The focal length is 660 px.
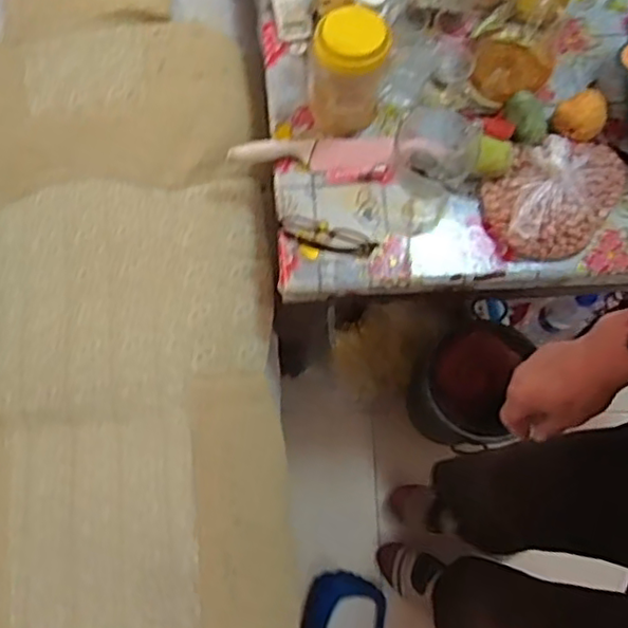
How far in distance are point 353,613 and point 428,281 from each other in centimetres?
69.4

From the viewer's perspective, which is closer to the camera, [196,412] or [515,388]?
[515,388]

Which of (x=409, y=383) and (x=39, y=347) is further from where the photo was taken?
(x=409, y=383)

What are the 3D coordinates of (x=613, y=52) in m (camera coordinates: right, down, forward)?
(0.432, -0.380, 1.032)

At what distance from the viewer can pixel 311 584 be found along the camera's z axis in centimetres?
127.0

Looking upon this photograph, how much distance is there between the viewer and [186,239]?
0.954m

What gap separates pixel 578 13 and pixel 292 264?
59.6 cm

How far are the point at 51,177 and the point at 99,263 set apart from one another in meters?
0.180

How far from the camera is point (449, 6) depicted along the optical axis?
3.333ft

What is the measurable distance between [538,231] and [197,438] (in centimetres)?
52.9

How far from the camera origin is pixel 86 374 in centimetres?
87.1

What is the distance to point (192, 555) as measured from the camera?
85.5 cm

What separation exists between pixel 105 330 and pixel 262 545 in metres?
0.366

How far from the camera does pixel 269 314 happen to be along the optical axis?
970 millimetres

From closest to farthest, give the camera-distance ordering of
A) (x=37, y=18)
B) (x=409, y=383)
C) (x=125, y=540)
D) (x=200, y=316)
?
(x=125, y=540) → (x=200, y=316) → (x=37, y=18) → (x=409, y=383)

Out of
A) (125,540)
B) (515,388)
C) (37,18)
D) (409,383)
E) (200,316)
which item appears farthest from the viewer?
(409,383)

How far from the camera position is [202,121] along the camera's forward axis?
3.327 feet

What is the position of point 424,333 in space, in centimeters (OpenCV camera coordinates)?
(20.9, 3.9, 130.0)

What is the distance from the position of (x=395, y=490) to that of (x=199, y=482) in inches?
22.31

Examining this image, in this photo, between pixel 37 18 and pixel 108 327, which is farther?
pixel 37 18

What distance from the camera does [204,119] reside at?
1.014m

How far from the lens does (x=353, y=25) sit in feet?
2.693

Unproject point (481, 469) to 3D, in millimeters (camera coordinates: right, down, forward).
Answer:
(232, 220, 946)
